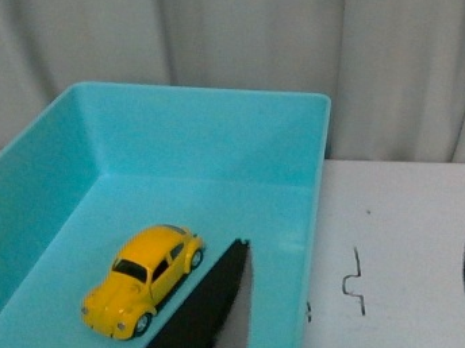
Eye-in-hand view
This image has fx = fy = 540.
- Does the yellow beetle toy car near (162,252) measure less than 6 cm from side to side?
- Yep.
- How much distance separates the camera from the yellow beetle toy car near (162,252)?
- ~39.9 cm.
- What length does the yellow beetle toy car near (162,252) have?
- ~9.6 cm.
